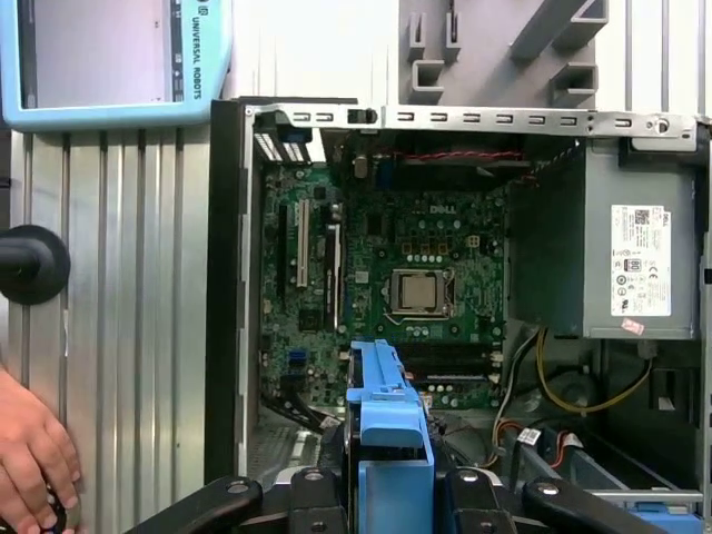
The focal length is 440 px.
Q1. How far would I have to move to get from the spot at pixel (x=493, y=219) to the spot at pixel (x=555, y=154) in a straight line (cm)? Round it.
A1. 11

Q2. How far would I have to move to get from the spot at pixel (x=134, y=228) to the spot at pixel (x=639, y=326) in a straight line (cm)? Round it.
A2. 46

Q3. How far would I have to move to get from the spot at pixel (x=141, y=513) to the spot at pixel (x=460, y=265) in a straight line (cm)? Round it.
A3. 42

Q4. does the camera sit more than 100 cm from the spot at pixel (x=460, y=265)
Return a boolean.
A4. false

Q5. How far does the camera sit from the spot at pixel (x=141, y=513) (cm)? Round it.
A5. 46

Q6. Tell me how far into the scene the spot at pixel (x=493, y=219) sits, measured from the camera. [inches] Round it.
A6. 18

